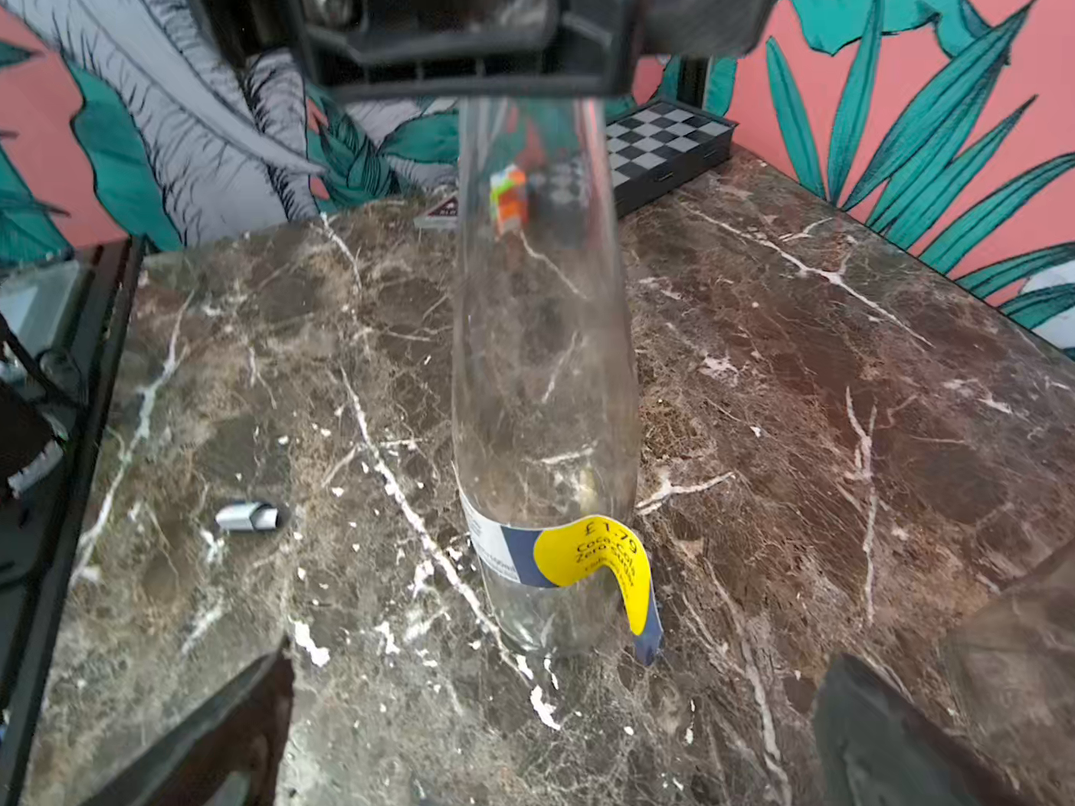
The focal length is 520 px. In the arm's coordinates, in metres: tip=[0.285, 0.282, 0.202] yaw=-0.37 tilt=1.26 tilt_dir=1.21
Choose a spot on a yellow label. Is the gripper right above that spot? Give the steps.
Yellow label: pixel (594, 542)
Where the gripper would land: below the image
Gap right in the image ~ 0.013 m
Gap up in the image ~ 0.060 m
Image right, in the arm's axes = (cos(yaw), sin(yaw)) = (cos(-0.37), sin(-0.37)) = (0.932, -0.362)
Image up, in the arm's axes = (-sin(yaw), cos(yaw)) = (0.362, 0.932)
Move = gap right * image right + gap up * image up = 0.013 * (0.932, -0.362) + 0.060 * (0.362, 0.932) = (0.034, 0.051) m
Goal = tip + move = (0.285, 0.282) + (0.034, 0.051) = (0.319, 0.333) m
Distance to move = sqrt(0.034**2 + 0.051**2) = 0.061 m
Lined up (within 0.02 m)? 0.061 >= 0.02, so no
